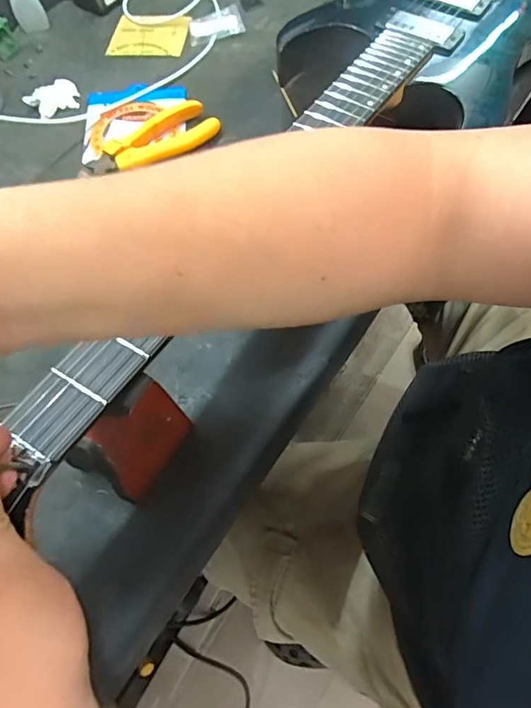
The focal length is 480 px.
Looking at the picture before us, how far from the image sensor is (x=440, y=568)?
13.23 inches

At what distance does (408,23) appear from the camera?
1.484ft

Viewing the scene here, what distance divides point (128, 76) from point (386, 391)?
82.6 cm

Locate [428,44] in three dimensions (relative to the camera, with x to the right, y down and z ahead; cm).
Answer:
(16.8, -32.0, 43.7)

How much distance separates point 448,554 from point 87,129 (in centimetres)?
54.7

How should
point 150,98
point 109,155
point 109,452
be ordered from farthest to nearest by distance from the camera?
point 150,98
point 109,155
point 109,452

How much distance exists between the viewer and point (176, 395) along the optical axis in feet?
1.330

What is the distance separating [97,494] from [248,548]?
0.781 feet

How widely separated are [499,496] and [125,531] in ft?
0.847

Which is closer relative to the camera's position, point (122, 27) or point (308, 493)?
point (308, 493)

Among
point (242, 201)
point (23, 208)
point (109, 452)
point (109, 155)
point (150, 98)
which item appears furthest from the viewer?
point (150, 98)

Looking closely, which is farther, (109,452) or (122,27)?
(122,27)

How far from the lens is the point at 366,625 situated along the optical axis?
496 mm

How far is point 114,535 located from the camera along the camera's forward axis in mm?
373

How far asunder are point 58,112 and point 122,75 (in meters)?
0.093

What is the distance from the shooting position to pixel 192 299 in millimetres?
220

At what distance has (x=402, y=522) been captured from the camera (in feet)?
1.232

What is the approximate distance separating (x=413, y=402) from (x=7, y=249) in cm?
32.4

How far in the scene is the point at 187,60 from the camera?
22.91 inches

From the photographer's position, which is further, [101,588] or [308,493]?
[308,493]

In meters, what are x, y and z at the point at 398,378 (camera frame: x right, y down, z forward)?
(0.319, 0.054, 1.109)

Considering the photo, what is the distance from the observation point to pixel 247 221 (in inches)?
8.34

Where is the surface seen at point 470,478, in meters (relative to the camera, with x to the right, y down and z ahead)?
(0.145, 0.086, 0.331)
